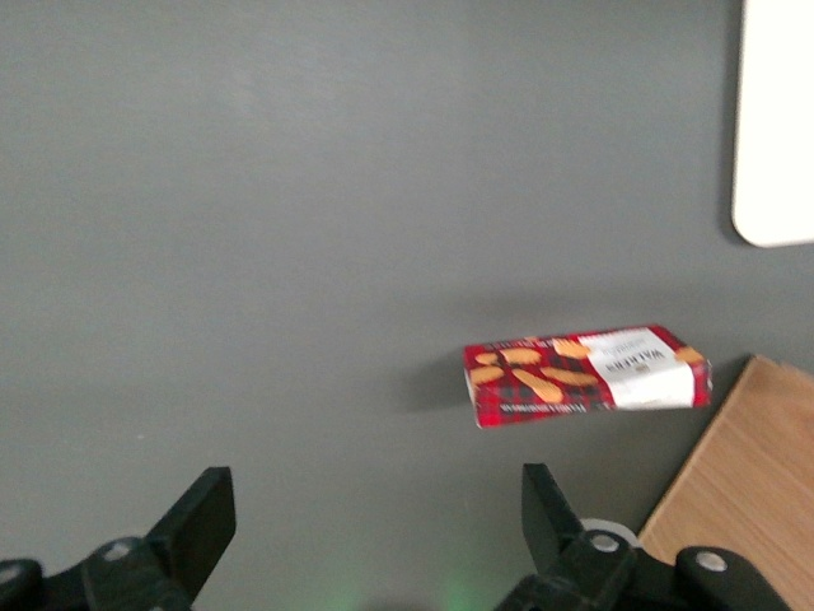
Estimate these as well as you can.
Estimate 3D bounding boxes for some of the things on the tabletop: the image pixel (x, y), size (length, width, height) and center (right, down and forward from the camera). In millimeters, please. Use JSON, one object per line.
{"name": "red snack box", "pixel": [524, 379], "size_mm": [211, 47, 110], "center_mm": [165, 64, 480]}

